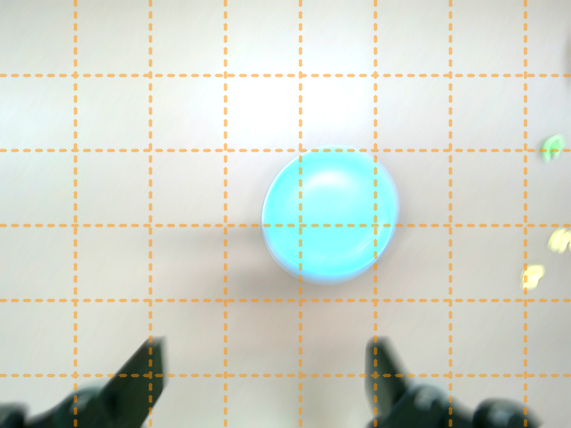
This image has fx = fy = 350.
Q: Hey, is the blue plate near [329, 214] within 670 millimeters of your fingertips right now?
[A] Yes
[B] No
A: A
